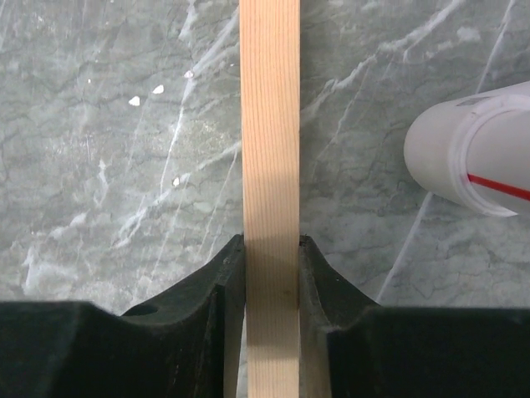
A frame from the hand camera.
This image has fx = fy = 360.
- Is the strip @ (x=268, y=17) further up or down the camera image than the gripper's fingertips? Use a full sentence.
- In the camera image, the strip @ (x=268, y=17) appears further up.
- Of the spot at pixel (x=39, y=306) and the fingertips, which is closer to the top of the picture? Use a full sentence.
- The fingertips are nearer the top of the picture than the spot at pixel (x=39, y=306).
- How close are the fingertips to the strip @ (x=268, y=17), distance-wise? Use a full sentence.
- The gap from the gripper tips to the strip @ (x=268, y=17) is around 8.4 centimetres.
